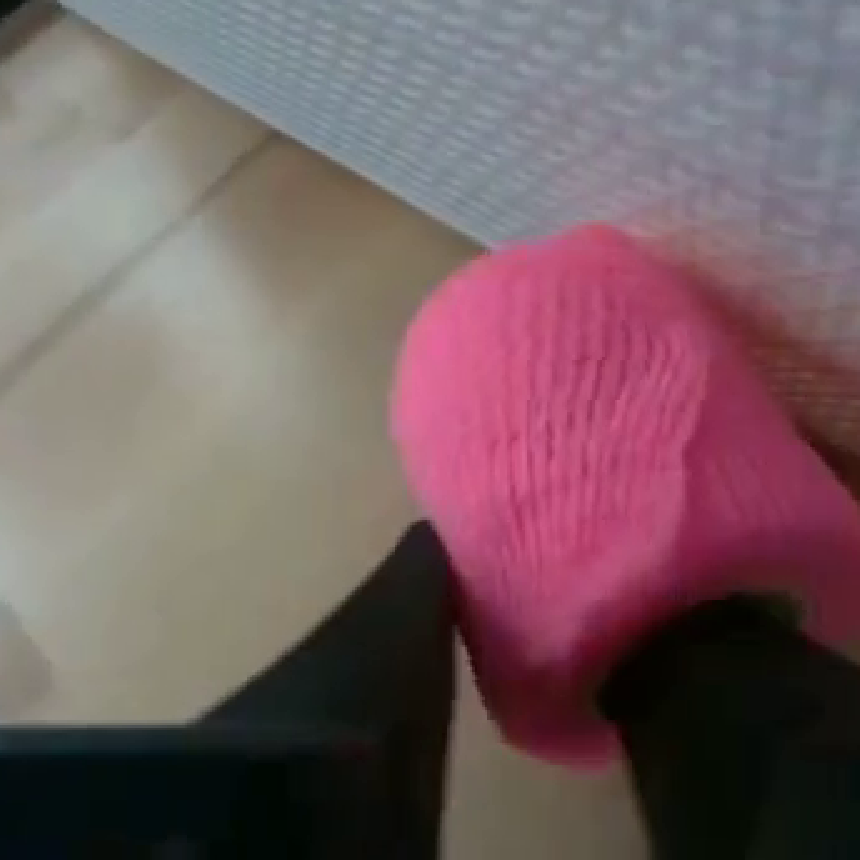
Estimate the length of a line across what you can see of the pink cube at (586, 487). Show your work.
Actual size: about 4.0 cm
Edge pixels: (452, 556), (770, 394)
Size in pixels = sqrt((770 - 452)^2 + (556 - 394)^2) = 357 px
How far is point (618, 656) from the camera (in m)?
0.08
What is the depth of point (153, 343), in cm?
17.6
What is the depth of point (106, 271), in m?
0.19
